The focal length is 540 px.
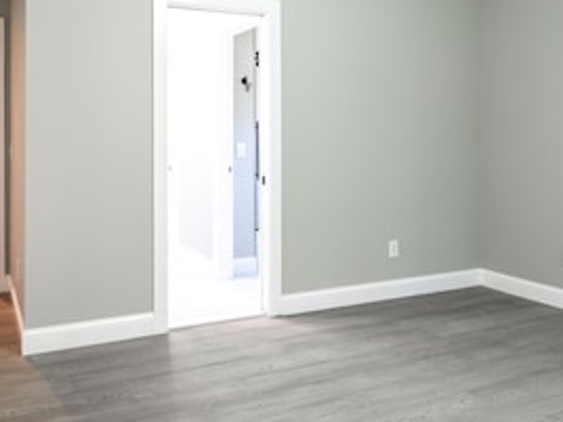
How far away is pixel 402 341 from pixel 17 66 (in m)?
3.02

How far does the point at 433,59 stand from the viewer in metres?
4.57

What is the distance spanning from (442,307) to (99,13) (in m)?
3.23

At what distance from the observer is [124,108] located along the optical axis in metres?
3.24

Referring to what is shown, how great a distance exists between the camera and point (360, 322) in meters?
3.96

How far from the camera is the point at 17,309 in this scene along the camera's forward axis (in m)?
3.65

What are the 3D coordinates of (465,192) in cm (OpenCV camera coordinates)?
(151, -20, 487)

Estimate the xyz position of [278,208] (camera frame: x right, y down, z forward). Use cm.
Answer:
(-5, -4, 392)

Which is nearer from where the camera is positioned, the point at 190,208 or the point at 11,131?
the point at 11,131

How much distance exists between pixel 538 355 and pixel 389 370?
0.95 metres

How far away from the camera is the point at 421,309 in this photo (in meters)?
4.29

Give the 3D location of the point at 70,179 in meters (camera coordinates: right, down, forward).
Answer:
(-1.29, -0.20, 3.12)

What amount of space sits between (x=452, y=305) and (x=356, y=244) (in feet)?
2.78

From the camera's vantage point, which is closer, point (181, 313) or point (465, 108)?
point (181, 313)

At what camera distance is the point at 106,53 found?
3139 mm

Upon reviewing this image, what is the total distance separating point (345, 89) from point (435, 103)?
0.92 m

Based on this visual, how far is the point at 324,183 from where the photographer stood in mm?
4130

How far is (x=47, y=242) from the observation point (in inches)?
121

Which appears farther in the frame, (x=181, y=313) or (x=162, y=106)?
(x=181, y=313)

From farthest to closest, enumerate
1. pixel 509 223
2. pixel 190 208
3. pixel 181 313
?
pixel 190 208
pixel 509 223
pixel 181 313

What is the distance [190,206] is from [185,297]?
1904 millimetres

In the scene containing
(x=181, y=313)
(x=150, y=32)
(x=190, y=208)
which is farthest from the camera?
(x=190, y=208)

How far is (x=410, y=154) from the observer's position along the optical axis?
14.9 feet
